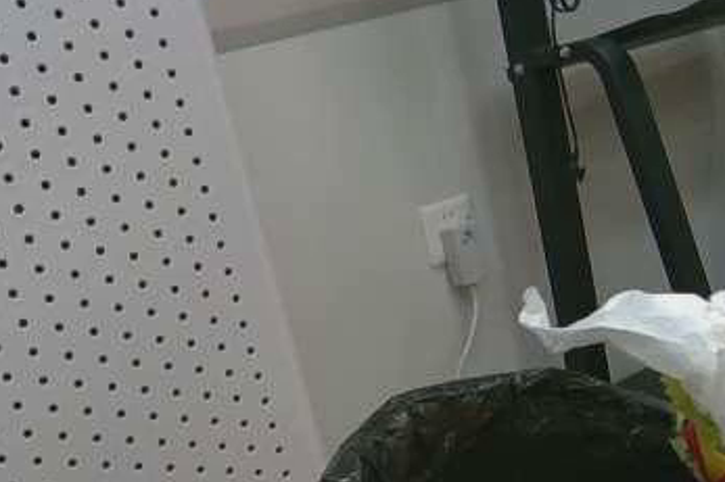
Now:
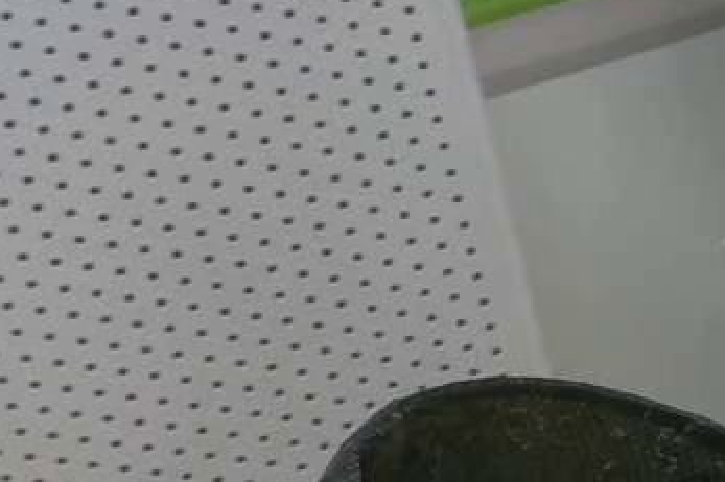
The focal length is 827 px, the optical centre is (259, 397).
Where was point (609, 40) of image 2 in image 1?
[312, 11]
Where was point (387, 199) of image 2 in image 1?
[111, 107]
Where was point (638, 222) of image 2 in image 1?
[346, 189]
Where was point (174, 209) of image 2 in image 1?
out of view
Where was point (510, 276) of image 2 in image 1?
[245, 201]
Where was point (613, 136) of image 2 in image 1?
[320, 105]
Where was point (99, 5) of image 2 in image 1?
out of view
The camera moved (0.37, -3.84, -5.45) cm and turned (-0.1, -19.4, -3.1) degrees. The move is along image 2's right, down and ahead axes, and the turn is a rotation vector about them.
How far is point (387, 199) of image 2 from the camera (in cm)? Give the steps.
Same point in image 1: (111, 107)
Lens distortion: small
Without the rotation = (111, 107) rotated by (0.1, 19.4, 3.1) degrees = (410, 105)
Parallax in y = 105 - 199 = -94 px
Pixels from centre = 105 - 397 = -292 px
Depth = (focal length · move down - pixels from centre · move ahead) / parallax = (827 · (-3.84) - (-292) · (-5.45)) / (-94) = (-3175.68 - 1591.4) / (-94) = -4767.08 / (-94) = 50.7 cm
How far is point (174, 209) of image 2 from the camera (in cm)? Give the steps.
Same point in image 1: out of view, so can't triangulate
Depth ≈ 49.4 cm
